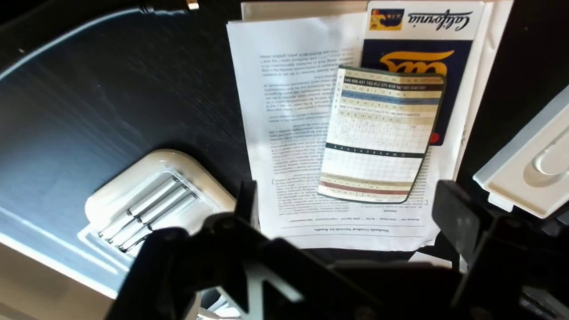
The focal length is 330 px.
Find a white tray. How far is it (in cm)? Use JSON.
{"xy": [533, 178], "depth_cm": 33.2}
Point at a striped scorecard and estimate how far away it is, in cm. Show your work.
Position in the image: (378, 134)
Edge pixels: (328, 126), (428, 143)
Size in the image = √((428 - 328)² + (143 - 126)²) = 101 px
True size ≈ 9.9 cm
Depth = focal length · true size / size in the image = 330 · 9.9 / 101 = 32.3 cm
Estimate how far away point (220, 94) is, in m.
0.32
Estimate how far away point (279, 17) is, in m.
0.28
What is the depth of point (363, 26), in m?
0.27
